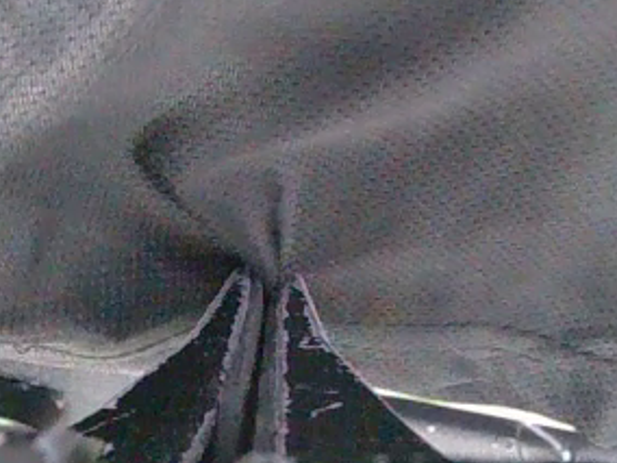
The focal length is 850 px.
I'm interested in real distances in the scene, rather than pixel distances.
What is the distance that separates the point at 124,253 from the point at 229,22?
0.045 metres

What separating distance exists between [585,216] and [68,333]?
0.090 metres

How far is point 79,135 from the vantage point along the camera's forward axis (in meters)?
0.125

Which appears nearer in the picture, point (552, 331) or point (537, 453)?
point (552, 331)

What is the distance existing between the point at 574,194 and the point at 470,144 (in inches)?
0.79

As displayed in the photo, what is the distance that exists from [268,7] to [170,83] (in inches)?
0.72

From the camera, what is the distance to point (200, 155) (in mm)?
128

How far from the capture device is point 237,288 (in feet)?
0.438

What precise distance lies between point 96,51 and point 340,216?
0.046 metres

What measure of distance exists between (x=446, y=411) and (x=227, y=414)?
0.107 meters

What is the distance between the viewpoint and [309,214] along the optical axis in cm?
13.5

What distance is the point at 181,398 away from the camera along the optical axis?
0.090m

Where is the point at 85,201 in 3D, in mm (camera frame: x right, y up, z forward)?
(-35, 5, 134)

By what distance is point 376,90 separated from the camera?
12.3 centimetres

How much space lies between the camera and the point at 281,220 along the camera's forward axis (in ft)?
0.445

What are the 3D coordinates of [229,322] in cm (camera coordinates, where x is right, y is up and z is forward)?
(-1.1, -1.2, 11.6)

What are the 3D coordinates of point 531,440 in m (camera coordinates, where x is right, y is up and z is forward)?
(0.048, -0.045, 0.187)

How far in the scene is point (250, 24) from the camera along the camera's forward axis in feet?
0.383

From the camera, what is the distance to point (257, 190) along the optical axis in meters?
0.132
